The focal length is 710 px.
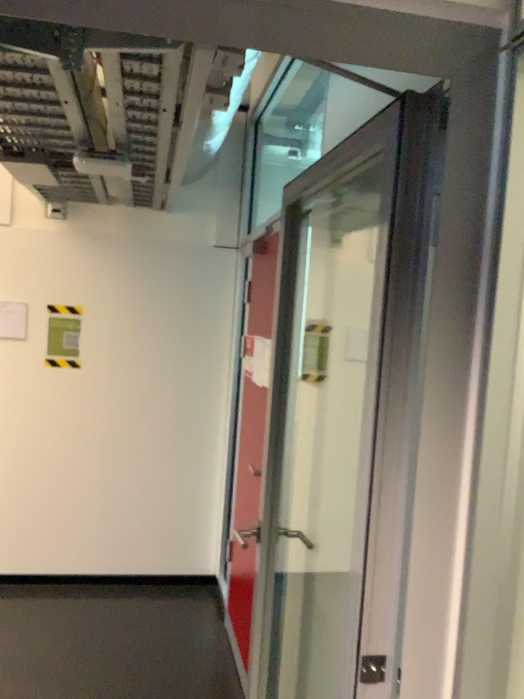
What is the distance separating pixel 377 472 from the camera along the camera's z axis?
4.17ft

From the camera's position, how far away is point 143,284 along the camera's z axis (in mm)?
4333

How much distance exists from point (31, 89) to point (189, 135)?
0.55 meters

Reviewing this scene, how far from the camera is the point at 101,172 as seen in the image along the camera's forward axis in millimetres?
3183

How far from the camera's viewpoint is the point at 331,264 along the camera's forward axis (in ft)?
7.18

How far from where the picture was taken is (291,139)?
4053 mm

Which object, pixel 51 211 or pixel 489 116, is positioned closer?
pixel 489 116

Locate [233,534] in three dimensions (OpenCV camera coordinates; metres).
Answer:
(-0.16, 1.00, 3.83)

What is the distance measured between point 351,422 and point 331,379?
0.53ft

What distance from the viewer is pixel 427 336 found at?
3.93 feet

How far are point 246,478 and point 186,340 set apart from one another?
0.99 meters

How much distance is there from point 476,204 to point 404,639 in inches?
30.2

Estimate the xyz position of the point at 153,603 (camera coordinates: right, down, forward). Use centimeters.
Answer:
(-63, 148, 410)

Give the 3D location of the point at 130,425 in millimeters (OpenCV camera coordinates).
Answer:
(-807, 469, 4355)

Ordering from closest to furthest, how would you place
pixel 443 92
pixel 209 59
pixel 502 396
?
pixel 502 396 < pixel 443 92 < pixel 209 59

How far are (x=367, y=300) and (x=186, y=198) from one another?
267 centimetres

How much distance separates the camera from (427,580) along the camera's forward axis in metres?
1.20

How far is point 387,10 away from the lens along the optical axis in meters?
1.12

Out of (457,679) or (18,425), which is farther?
(18,425)

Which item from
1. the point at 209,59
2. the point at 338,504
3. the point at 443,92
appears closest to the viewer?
the point at 443,92

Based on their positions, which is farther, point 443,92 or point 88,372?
point 88,372

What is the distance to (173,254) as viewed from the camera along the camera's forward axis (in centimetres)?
436

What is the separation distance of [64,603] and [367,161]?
343 centimetres
